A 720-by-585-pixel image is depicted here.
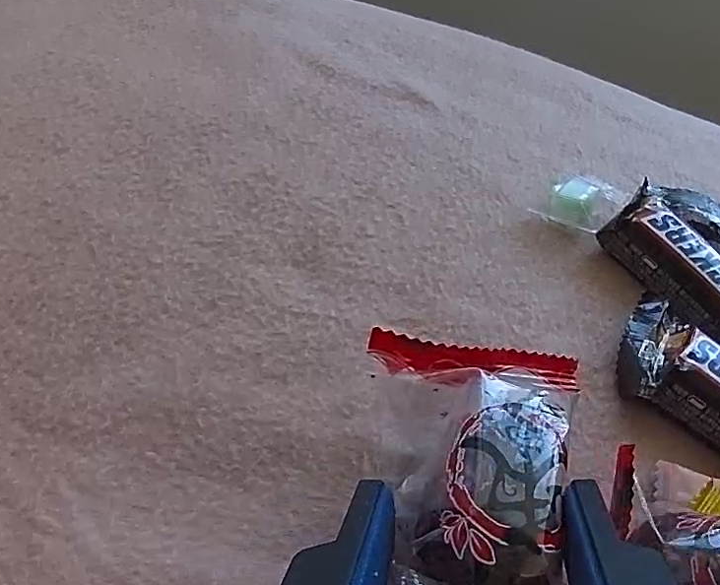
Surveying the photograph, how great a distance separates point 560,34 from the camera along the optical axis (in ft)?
2.10

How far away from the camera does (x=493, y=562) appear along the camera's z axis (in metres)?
0.10

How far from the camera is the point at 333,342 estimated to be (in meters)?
0.15

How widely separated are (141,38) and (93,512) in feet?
0.59

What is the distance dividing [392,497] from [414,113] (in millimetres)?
155

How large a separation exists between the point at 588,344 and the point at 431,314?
2.02 inches

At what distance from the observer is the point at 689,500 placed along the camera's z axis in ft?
0.47

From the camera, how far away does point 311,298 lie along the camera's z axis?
6.37 inches

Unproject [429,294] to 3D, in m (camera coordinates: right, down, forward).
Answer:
(0.020, 0.001, 0.172)

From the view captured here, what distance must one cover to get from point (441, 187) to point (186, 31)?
0.12 metres

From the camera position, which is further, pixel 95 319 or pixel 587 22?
pixel 587 22

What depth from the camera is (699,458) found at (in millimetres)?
158

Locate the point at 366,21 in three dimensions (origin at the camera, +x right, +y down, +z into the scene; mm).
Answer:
(-1, -123, 258)

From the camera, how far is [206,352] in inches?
5.68

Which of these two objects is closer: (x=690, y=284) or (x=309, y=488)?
(x=309, y=488)

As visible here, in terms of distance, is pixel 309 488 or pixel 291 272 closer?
pixel 309 488

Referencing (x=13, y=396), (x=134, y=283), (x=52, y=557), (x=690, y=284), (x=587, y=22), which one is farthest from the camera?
(x=587, y=22)

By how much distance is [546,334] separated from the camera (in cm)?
17.4

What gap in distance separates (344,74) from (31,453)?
0.572ft

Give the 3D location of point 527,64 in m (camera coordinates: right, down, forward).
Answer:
(0.077, -0.112, 0.273)

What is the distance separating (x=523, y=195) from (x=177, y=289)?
0.12 m

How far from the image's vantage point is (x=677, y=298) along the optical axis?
189 millimetres

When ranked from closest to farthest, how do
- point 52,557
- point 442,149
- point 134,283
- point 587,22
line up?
point 52,557, point 134,283, point 442,149, point 587,22
